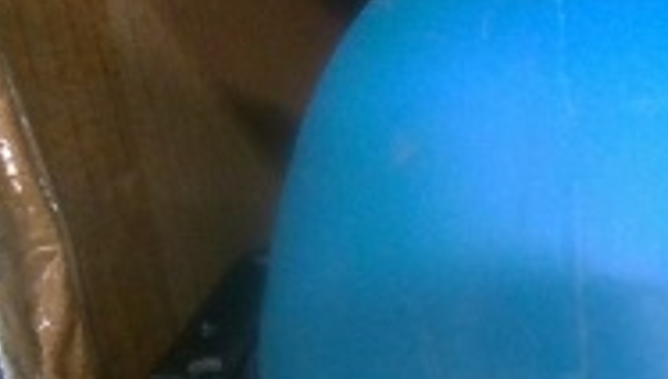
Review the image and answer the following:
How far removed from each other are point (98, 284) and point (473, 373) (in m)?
0.038

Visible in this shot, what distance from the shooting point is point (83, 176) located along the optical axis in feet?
0.267

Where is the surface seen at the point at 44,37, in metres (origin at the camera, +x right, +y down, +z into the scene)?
(-0.027, -0.014, 0.079)

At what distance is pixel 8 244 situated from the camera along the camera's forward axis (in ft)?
0.235

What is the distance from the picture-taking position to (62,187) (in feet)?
0.254

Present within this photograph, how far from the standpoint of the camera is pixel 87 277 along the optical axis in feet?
0.259

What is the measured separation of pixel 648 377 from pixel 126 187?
58 millimetres

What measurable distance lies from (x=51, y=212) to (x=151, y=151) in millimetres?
22

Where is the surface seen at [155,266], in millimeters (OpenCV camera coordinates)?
(-17, 8, 78)

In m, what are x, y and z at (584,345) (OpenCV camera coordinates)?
(0.021, 0.013, 0.062)

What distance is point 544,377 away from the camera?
0.204 feet

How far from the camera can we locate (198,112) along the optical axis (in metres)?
0.111

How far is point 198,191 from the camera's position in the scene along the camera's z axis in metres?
0.091

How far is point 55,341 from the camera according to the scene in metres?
0.074

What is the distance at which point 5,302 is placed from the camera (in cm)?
7.2

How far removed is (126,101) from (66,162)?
1.6cm
